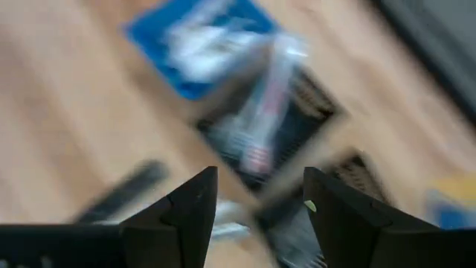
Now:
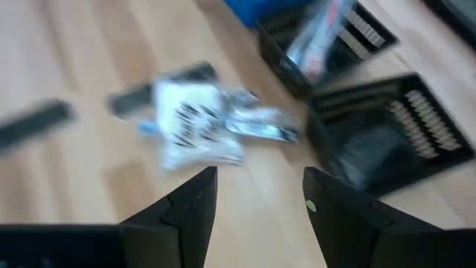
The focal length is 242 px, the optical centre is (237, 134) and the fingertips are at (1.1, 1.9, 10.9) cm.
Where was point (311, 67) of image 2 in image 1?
[257, 158]
